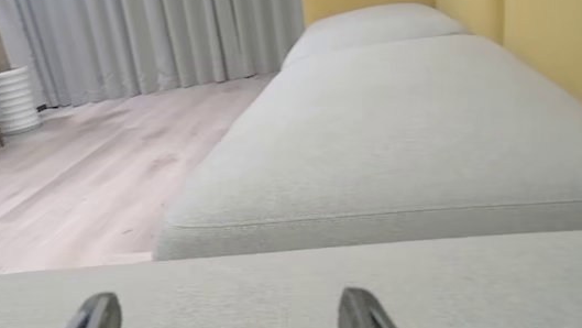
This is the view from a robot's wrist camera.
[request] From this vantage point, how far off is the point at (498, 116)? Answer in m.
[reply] 0.732 m.
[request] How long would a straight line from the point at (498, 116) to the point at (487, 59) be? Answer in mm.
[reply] 412 mm.
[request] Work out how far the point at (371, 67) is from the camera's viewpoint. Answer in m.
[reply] 1.172 m.
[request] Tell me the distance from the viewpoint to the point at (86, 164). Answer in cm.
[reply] 222.3 cm.
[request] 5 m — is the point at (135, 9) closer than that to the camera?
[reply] Yes.
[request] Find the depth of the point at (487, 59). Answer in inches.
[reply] 43.6 in.
